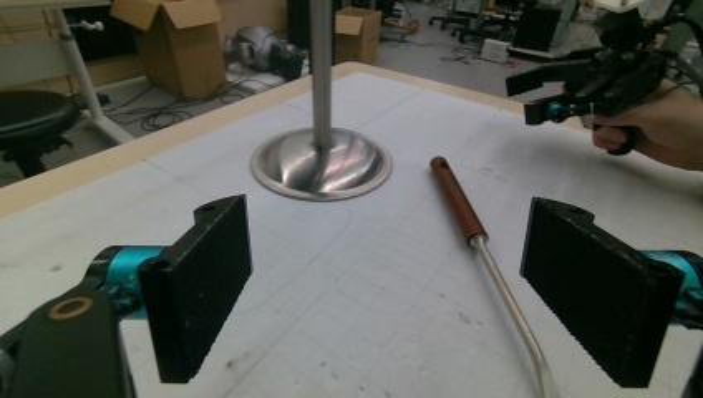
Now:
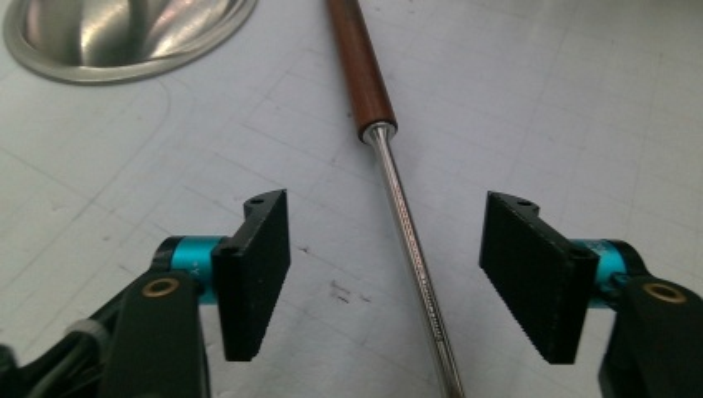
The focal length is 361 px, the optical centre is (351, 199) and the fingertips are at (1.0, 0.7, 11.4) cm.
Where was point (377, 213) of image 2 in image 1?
[479, 282]
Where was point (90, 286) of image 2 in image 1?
[323, 297]
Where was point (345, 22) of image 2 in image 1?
[449, 183]
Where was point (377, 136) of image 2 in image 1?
[478, 241]
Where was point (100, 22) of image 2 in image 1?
[296, 163]
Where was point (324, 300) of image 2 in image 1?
[456, 321]
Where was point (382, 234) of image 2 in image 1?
[484, 292]
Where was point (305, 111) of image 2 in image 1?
[429, 228]
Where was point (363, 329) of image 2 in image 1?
[481, 337]
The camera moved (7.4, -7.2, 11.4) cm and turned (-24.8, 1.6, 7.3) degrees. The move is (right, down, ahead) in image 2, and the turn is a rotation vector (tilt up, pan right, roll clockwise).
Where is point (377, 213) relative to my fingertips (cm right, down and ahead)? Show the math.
Same point in image 1: (479, 282)
Lens distortion: small
Corrected for the turn = (479, 282) rotated by (24.8, -1.6, -7.3) degrees = (468, 107)
Parallax in y = 107 - 213 = -106 px
Pixels from centre = 107 - 199 = -92 px
Depth = (focal length * move down - pixels from centre * move ahead) / parallax = (361 * (-7.2) - (-92) * 11.4) / (-106) = (-2599.2 - (-1048.8)) / (-106) = -1550.4 / (-106) = 14.6 cm
Right of the camera = (x - centre x) * depth / focal length = (377 - 351) * 14.6 / 361 = 1.1 cm
Down from the camera = (y - centre y) * depth / focal length = (213 - 199) * 14.6 / 361 = 0.6 cm
Offset = (right, down, depth) - fingertips = (1.1, 0.6, 14.6) - (1.0, 0.7, 11.4) = (0.1, -0.1, 3.2) cm
Is that point where the fingertips would close? no
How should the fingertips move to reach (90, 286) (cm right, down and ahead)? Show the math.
Same point in image 1: (323, 297)
Lens distortion: small
Corrected for the turn = (323, 297) rotated by (24.8, -1.6, -7.3) degrees = (316, 142)
Parallax in x = 316 - 90 = 226 px
Pixels from centre = 316 - 351 = -35 px
Depth = (focal length * move right - pixels from centre * move ahead) / parallax = (361 * 7.4 - (-35) * 11.4) / 226 = (2671.4 - (-399)) / 226 = 3070.4 / 226 = 13.6 cm
Right of the camera ≈ -10.0 cm
Down from the camera ≈ 3.3 cm
Offset = (right, down, depth) - fingertips = (-10.0, 3.3, 13.6) - (1.0, 0.7, 11.4) = (-11.0, 2.6, 2.2) cm
Is that point where the fingertips would close? no
